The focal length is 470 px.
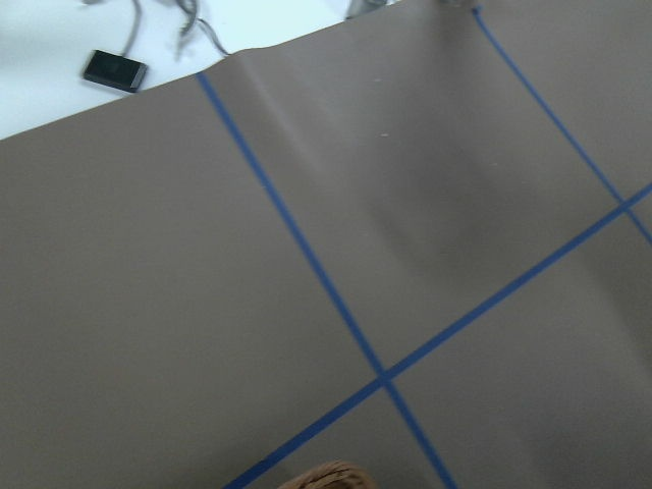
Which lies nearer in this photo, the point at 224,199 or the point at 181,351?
the point at 181,351

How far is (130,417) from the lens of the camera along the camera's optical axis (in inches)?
16.07

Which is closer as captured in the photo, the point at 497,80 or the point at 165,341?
the point at 165,341

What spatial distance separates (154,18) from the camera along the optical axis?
0.676 meters

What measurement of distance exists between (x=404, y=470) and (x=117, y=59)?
60.8 cm

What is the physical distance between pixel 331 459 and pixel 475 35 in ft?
1.927

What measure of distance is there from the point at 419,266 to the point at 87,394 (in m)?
0.347

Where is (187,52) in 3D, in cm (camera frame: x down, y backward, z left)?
(-27.5, -66.9, 19.5)

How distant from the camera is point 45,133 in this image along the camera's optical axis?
0.476 metres

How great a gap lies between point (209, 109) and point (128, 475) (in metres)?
0.372

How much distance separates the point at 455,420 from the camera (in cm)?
47.3

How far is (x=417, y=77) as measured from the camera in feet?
2.028

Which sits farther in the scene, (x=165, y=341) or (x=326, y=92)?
(x=326, y=92)

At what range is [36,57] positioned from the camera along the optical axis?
61.3cm

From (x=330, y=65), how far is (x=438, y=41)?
6.70 inches

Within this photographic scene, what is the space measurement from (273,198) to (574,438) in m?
0.407

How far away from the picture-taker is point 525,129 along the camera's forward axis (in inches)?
24.83

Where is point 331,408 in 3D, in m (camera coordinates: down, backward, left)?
(0.153, -0.449, -0.005)

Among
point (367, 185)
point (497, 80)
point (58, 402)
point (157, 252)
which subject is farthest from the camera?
point (497, 80)

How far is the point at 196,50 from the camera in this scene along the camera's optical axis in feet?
2.209

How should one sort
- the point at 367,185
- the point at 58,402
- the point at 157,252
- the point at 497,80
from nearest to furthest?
the point at 58,402
the point at 157,252
the point at 367,185
the point at 497,80

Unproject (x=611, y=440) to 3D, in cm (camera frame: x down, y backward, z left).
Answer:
(20.8, -50.4, -30.6)

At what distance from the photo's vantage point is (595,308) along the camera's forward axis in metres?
0.559
